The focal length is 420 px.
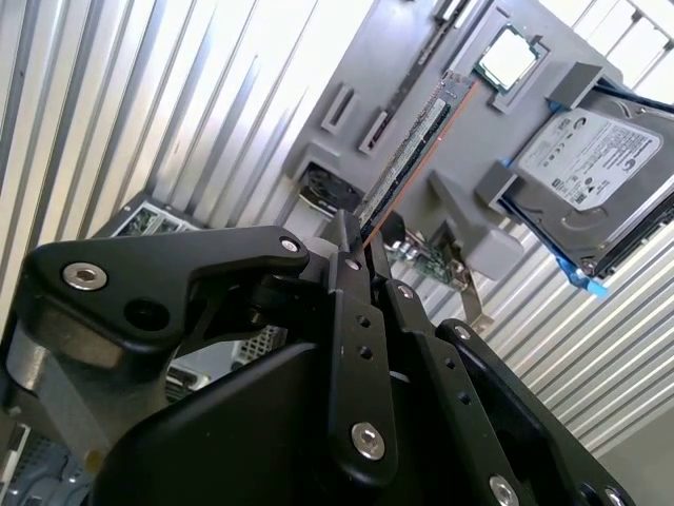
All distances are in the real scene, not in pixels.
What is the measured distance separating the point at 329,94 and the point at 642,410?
56.4 centimetres

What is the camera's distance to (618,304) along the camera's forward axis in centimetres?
45.8

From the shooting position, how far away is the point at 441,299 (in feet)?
1.47

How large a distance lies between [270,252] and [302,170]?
0.782 ft

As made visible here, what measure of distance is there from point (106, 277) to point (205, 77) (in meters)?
0.31

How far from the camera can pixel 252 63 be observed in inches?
13.02

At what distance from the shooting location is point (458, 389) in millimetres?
84

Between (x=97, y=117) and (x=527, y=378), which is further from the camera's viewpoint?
(x=527, y=378)

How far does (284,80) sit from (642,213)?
0.27 m

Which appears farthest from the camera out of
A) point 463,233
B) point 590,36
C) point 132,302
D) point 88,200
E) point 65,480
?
point 65,480

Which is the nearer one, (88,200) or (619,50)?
(619,50)

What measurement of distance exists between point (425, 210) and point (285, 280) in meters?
0.31

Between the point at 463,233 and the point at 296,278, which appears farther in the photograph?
the point at 463,233

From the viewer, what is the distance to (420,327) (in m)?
0.11

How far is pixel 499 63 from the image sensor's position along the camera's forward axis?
0.32 m

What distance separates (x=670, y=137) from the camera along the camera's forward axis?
0.24m

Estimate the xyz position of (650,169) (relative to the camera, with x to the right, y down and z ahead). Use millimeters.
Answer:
(185, -49, 242)

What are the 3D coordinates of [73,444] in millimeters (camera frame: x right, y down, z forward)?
(-42, 31, 66)

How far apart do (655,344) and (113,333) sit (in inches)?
23.58

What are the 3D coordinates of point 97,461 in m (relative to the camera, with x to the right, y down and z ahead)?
(-0.036, 0.031, 0.062)

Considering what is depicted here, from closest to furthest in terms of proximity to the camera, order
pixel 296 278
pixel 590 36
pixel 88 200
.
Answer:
pixel 296 278 < pixel 590 36 < pixel 88 200

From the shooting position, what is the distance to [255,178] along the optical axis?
14.86 inches

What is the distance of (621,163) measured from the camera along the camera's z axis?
0.26m
